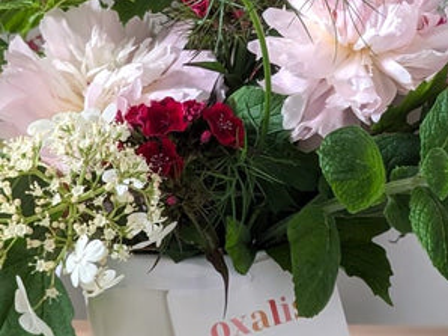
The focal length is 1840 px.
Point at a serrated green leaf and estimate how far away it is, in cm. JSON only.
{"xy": [313, 258], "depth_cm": 70.9}
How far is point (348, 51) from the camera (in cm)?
70.6
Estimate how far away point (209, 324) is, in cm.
74.6
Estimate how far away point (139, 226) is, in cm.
67.1
